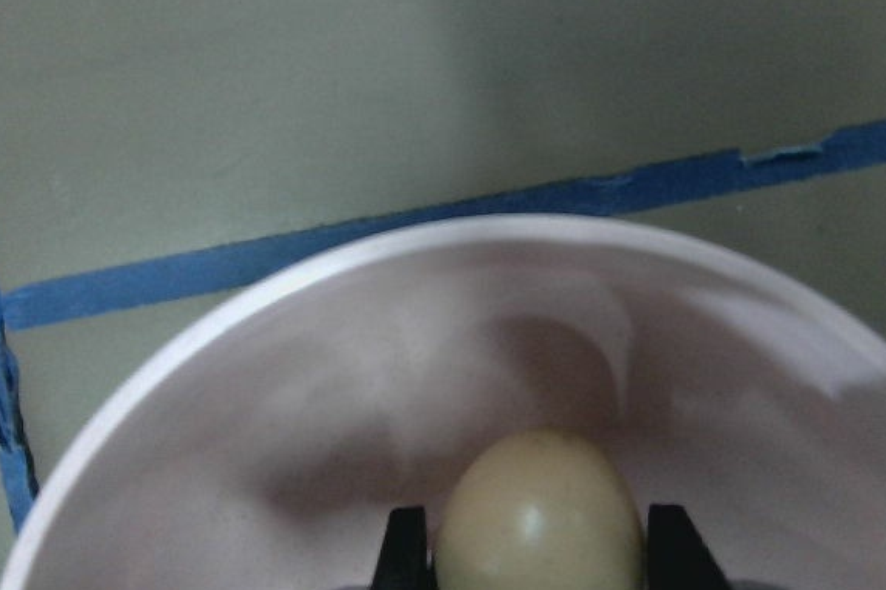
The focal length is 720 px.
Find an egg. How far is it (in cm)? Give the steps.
Pixel: (540, 541)
Edges: (435, 545), (642, 545)
Span in pixels = 642 - 435 = 207 px
True span ~ 4.1 cm
Depth = focal length * true span / span in pixels = 720 * 4.1 / 207 = 14.3 cm
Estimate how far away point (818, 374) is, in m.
0.153
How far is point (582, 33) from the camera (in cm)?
16.1
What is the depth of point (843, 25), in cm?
16.3
